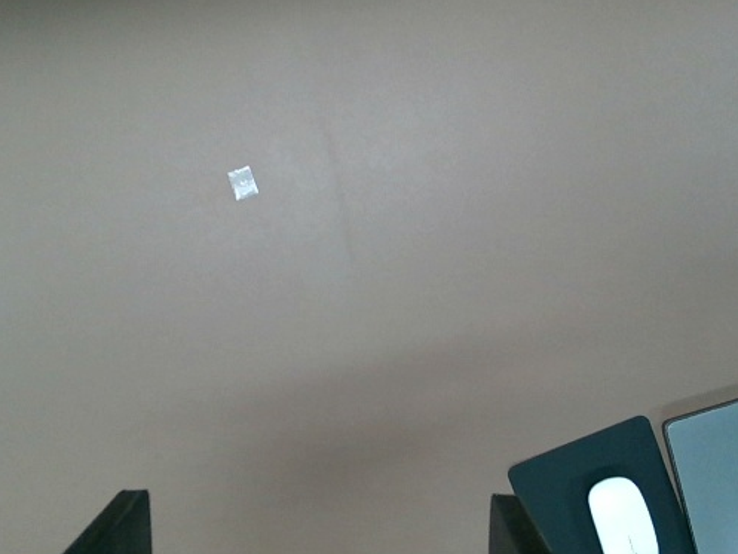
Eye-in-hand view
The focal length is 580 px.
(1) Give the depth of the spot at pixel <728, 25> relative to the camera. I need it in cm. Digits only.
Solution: 59.4
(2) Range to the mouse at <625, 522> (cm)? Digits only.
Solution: 60.4
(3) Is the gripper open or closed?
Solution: The gripper is open.
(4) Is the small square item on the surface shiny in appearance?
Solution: Yes, the small square item appears shiny.
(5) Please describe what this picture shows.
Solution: The picture shows a largely empty, plain beige-grey surface with a small shiny silvery square on it, a white computer mouse on a dark pad beside a partly visible grey-blue flat object at the lower right, and two dark gripper fingers at the bottom edge.
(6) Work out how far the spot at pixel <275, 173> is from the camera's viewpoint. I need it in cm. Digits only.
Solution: 58.9
